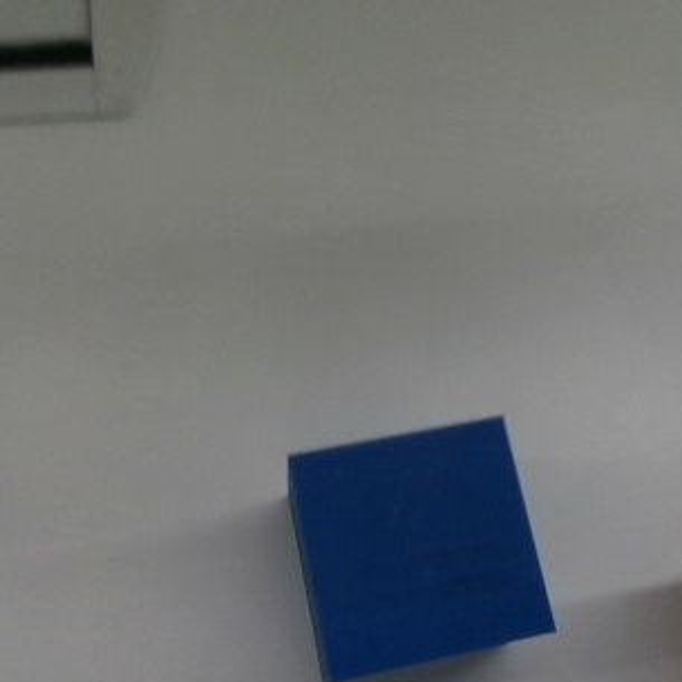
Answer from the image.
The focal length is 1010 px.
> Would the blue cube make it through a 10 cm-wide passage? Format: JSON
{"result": true}
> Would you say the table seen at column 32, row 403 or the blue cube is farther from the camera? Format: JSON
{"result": "table"}
